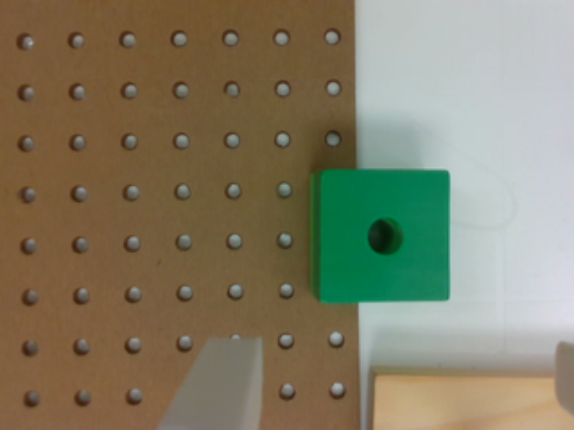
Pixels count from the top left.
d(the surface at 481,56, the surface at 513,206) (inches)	3.0
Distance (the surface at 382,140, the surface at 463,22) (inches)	2.8
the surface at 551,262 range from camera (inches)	11.0
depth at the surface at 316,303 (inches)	10.9
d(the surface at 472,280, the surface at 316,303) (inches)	3.1
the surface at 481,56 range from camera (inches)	10.9
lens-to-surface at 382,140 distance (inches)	10.9
